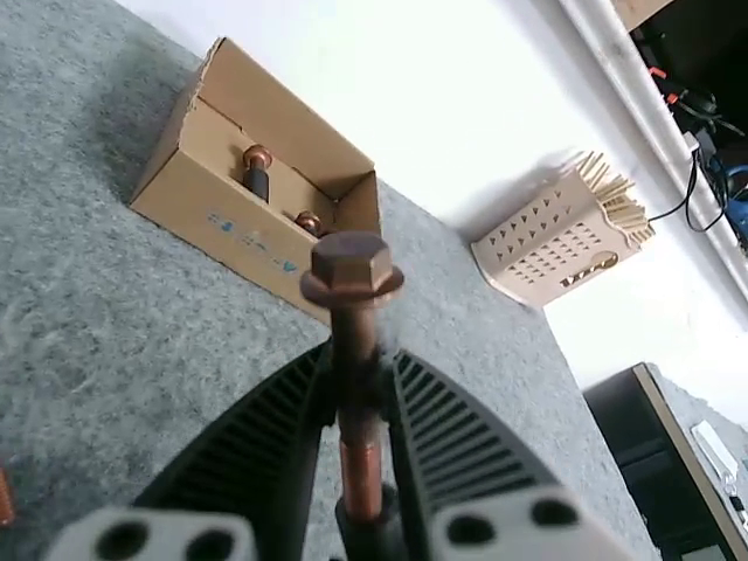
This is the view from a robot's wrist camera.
Q1. Which sits in front relative to the camera, the cardboard box at (235,108) or the perforated basket?
A1. the cardboard box

Q2. Does the perforated basket fit in 8 cm of space side to side?
A2. nope

Q3. From where this photo was taken, how far away is the copper bolt at (6,505)?
A3. 16.2 cm

Q4. What is the Euclidean distance between the cardboard box at (235,108) and the copper bolt at (6,505)?
A4. 30.0 cm

